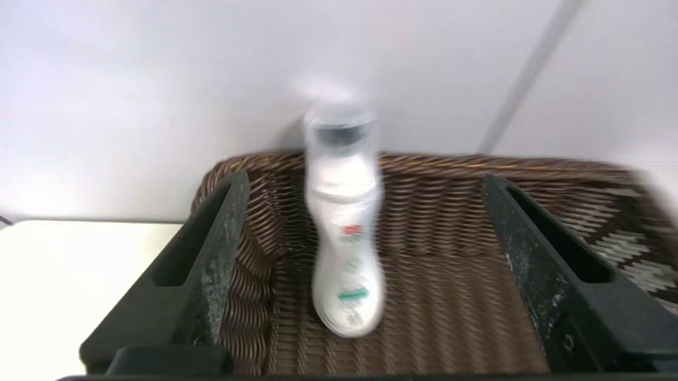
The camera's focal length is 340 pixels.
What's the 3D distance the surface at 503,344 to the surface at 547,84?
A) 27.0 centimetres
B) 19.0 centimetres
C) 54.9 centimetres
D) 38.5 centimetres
B
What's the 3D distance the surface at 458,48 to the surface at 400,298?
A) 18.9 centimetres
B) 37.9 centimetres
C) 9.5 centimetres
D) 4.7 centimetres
A
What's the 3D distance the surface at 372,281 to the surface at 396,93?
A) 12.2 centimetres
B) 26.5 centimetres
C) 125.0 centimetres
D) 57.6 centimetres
A
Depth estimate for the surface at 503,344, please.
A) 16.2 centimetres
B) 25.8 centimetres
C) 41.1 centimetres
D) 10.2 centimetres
B
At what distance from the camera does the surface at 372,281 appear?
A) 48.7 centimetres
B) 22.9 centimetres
B
